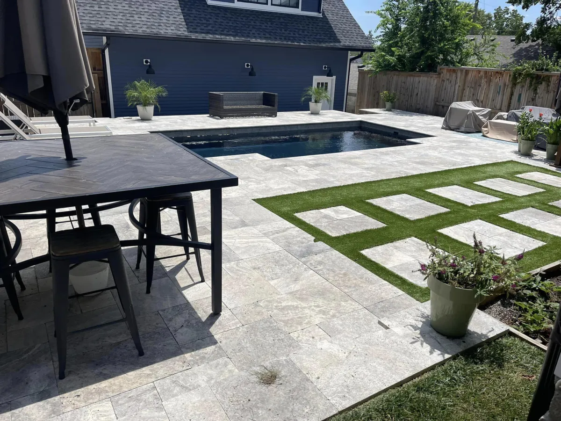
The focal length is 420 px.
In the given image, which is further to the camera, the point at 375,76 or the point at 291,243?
the point at 375,76

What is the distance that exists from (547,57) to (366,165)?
35.8ft

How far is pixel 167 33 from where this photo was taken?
39.2ft

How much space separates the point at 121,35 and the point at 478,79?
1035 cm

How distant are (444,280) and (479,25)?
14.8 meters

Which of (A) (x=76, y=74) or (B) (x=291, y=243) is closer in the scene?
(A) (x=76, y=74)

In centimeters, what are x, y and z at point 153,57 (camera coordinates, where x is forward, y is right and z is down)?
(1238, -376, -452)

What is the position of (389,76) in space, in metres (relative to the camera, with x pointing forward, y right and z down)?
(15.44, 4.01, -4.95)

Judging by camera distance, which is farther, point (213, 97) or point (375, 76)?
point (375, 76)

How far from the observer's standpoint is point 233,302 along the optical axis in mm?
3039

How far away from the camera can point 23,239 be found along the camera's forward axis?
3.97 meters

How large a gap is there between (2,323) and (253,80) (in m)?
12.4

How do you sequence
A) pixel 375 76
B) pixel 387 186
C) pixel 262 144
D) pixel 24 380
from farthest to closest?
pixel 375 76 → pixel 262 144 → pixel 387 186 → pixel 24 380

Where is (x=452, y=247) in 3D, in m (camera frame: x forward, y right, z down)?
(4.07, 1.67, 0.36)

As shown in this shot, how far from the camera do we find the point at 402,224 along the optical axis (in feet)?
15.1

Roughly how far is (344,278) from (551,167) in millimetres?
6112

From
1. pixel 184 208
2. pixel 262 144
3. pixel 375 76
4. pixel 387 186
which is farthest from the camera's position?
pixel 375 76

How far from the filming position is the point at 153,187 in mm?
2332

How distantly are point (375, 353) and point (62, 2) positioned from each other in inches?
107

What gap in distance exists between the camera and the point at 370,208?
16.7 feet

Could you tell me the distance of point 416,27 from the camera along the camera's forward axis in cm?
1471

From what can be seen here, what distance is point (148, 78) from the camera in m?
12.4

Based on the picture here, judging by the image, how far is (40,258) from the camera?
2811 mm
